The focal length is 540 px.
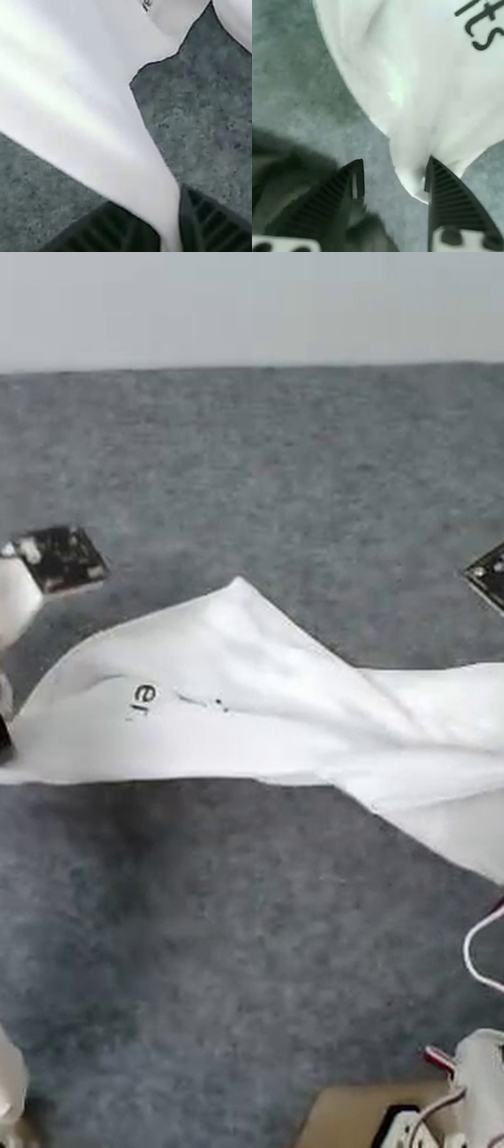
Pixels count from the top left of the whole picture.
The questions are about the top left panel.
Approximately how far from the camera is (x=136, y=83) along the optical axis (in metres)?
0.24

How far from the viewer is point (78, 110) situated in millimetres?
122

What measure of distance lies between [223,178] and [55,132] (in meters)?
0.14

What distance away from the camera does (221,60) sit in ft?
0.78

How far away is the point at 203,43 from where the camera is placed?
235mm

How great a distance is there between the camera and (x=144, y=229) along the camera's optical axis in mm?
122

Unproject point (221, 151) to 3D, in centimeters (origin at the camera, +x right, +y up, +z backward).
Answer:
(4.4, -1.2, -24.9)

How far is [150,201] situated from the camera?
0.404 feet

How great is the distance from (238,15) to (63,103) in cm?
10.5

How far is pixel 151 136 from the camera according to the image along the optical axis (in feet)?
0.80

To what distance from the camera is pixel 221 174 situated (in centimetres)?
25.2

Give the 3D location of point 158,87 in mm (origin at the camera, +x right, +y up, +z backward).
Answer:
(14, 17, -239)

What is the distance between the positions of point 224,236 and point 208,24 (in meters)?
0.14

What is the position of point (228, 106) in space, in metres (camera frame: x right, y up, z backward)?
(0.046, 0.009, -0.243)

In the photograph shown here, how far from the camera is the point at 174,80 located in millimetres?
238
